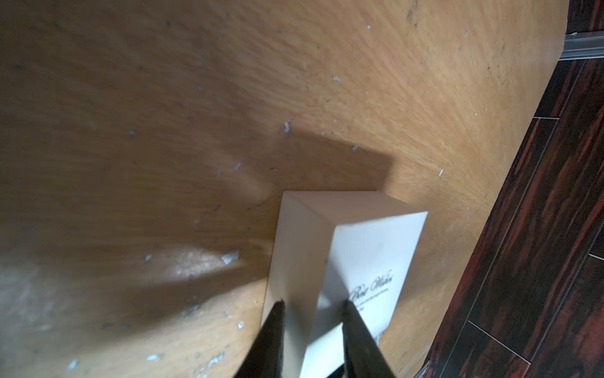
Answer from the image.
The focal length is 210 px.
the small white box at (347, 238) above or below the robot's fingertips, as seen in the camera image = above
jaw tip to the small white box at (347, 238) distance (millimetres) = 41
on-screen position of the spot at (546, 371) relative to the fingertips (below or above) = below
